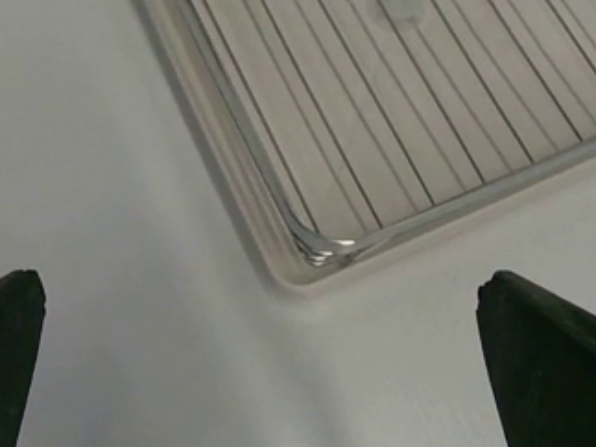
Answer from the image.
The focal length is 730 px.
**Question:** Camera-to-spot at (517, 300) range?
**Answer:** 5.1 inches

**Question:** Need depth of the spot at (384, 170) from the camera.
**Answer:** 16.3 inches

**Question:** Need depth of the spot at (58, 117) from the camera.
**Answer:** 17.0 inches

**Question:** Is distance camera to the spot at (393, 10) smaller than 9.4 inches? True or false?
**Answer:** False

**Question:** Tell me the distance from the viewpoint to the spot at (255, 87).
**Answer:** 16.8 inches

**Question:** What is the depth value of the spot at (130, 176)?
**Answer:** 16.6 inches

